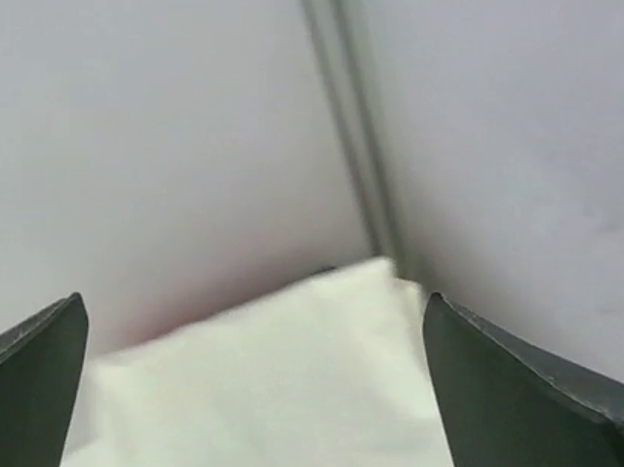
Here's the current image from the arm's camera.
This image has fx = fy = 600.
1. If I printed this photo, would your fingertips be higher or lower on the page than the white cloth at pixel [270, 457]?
higher
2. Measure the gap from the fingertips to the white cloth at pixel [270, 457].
30.1 centimeters
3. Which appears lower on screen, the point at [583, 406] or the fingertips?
the point at [583, 406]
